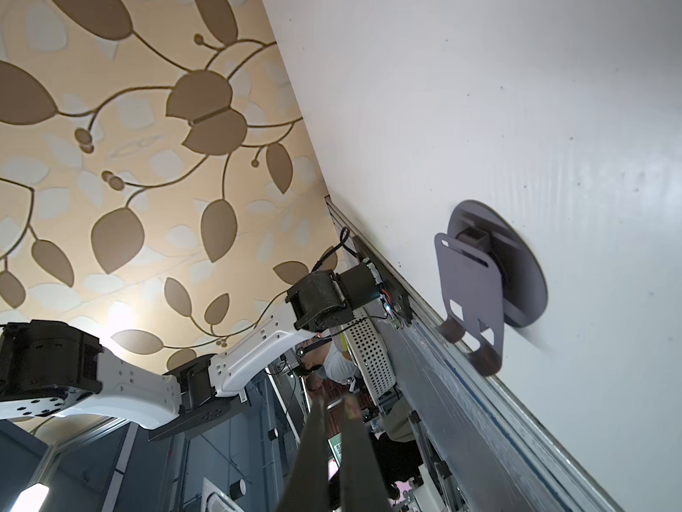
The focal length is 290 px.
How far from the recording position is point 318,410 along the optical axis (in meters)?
0.089

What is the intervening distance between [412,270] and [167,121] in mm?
564

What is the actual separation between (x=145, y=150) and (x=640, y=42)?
721 millimetres

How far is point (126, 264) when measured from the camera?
0.675 metres

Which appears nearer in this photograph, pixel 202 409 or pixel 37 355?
pixel 37 355

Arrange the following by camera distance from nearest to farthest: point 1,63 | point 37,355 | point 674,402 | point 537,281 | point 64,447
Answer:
1. point 674,402
2. point 537,281
3. point 37,355
4. point 1,63
5. point 64,447

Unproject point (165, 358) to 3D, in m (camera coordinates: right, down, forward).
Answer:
(-0.498, 0.270, 0.815)

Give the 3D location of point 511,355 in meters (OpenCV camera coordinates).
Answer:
(0.131, 0.071, 0.228)

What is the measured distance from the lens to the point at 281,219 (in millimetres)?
746

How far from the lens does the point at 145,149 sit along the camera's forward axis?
58.8cm

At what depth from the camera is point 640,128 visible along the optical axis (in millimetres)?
95

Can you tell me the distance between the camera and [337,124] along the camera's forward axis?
15.10 inches

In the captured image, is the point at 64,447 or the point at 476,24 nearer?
the point at 476,24

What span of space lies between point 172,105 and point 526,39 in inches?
25.47

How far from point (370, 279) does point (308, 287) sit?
103mm

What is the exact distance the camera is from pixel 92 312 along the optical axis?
0.700 m

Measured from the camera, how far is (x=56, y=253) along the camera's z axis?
62.0 centimetres

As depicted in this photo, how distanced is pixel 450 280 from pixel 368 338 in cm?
64.8

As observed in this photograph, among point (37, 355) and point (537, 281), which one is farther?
point (37, 355)

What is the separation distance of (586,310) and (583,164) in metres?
0.071

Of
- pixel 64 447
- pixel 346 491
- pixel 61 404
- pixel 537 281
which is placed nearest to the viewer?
pixel 346 491

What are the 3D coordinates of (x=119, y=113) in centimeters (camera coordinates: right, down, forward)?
(-43.1, -25.9, 54.9)

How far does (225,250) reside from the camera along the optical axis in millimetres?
737
